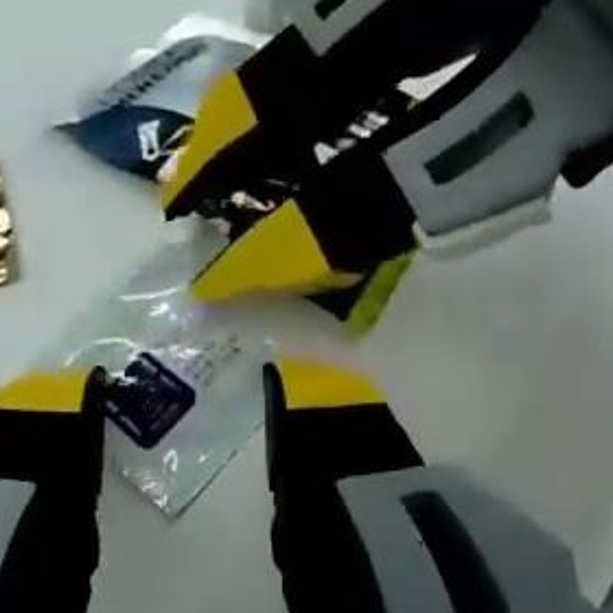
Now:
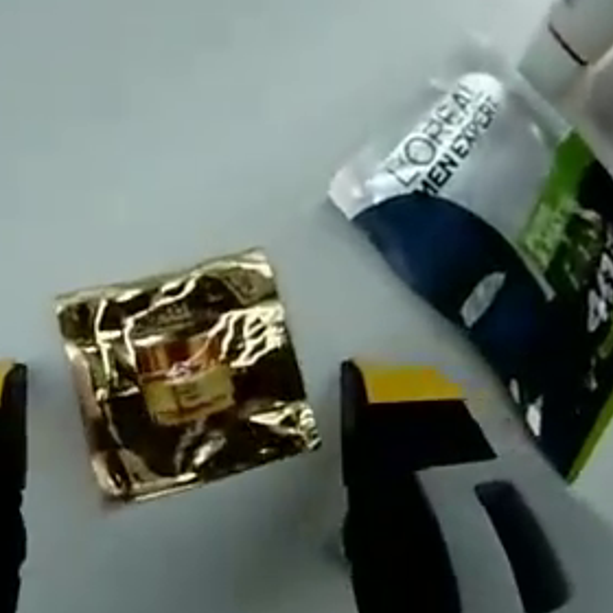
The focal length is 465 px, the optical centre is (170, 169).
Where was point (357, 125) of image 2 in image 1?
[80, 83]
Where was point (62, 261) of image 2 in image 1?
out of view
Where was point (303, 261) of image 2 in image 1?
[22, 159]
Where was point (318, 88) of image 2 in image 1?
[56, 70]
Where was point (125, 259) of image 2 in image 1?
out of view
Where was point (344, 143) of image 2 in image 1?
[67, 94]
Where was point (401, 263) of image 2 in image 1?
[95, 147]
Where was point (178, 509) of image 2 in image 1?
out of view
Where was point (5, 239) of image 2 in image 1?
out of view
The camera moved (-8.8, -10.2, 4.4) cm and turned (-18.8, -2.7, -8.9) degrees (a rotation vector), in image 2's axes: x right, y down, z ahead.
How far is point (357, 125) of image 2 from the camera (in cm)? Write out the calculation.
Same point in image 1: (80, 83)
Lens distortion: too large to triangulate
Depth ≈ 15.4 cm
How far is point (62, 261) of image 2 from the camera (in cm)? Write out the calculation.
Same point in image 1: out of view, so can't triangulate
Depth ≈ 13.6 cm
